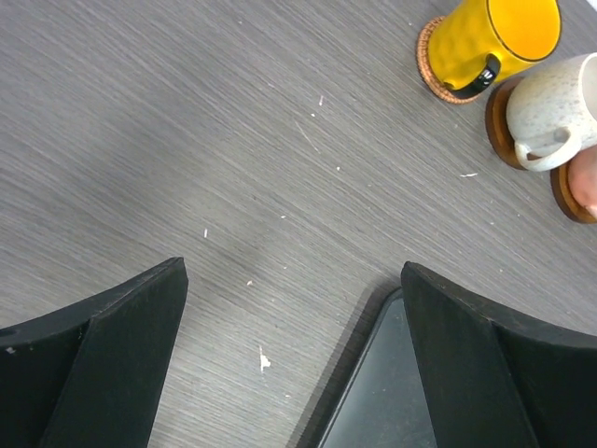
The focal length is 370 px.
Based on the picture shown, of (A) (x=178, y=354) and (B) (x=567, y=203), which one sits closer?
(A) (x=178, y=354)

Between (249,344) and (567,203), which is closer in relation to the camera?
(249,344)

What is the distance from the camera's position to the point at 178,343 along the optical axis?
29.4cm

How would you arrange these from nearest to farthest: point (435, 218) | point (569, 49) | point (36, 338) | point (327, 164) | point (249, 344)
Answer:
point (36, 338), point (249, 344), point (327, 164), point (435, 218), point (569, 49)

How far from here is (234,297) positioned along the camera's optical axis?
311 millimetres

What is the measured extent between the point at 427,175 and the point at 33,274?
0.362m

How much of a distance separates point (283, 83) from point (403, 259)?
207 mm

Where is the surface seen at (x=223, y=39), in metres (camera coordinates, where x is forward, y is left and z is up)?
(0.322, 0.067, 0.165)

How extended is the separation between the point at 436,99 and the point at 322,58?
135 mm

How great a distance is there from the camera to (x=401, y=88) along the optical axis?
1.248 ft

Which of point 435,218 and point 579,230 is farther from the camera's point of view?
point 579,230

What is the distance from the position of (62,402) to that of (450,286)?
103mm

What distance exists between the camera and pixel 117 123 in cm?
28.9

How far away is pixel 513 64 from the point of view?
1.049 feet

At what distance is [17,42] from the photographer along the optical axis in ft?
0.885

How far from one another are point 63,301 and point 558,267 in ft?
1.698

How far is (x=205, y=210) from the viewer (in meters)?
0.307

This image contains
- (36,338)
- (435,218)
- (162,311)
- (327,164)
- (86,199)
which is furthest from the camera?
(435,218)

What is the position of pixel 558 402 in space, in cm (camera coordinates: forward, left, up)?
(6.1, -4.4, -3.0)

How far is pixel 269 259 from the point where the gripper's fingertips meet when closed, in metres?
0.175

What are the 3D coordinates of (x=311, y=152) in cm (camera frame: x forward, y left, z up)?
(34.2, -1.2, 6.8)

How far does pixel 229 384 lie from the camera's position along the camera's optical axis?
1.001 feet

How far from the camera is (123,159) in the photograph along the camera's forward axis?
289 mm

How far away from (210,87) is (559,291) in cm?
45.5

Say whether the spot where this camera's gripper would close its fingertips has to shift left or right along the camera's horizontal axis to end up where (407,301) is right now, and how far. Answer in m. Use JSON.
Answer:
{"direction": "right", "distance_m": 0.044}

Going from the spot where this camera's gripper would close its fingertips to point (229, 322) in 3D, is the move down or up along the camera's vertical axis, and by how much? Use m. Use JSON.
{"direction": "down", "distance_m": 0.065}

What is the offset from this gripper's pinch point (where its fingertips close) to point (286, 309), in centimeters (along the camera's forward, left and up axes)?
(17.6, 0.8, -5.8)
